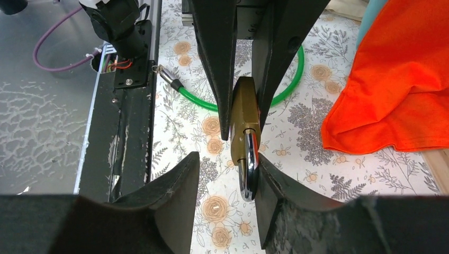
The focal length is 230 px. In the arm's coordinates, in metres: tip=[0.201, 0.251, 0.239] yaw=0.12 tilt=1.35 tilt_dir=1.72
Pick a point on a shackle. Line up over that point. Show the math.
Shackle: pixel (249, 170)
Where the gripper would land: (241, 209)
Gap right in the image ≈ 0.015 m
Gap up in the image ≈ -0.015 m, ignoring height (the point only appears above the landing spot because of the viewpoint)
Image right, in the arm's axes = (cos(yaw), sin(yaw)) = (cos(0.12), sin(0.12)) = (0.993, 0.120)
Image up, in the arm's axes = (-sin(yaw), cos(yaw)) = (-0.120, 0.993)
Move = gap right × image right + gap up × image up = 0.015 × (0.993, 0.120) + (-0.015) × (-0.120, 0.993) = (0.017, -0.013) m
Target = tip + move = (0.201, 0.251) + (0.017, -0.013) = (0.218, 0.238) m
Length of the move = √(0.017² + (-0.013)²) = 0.021 m
Lined up before moving (within 0.02 m)? 0.021 ≥ 0.02, so no
